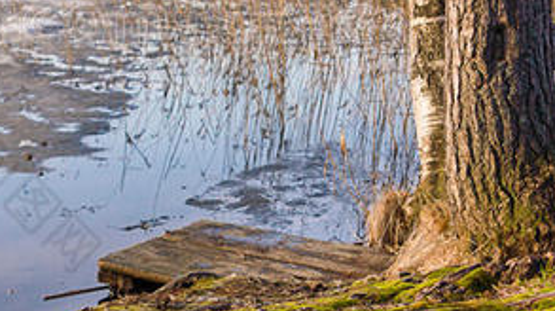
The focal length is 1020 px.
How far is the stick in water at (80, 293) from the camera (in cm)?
473.0
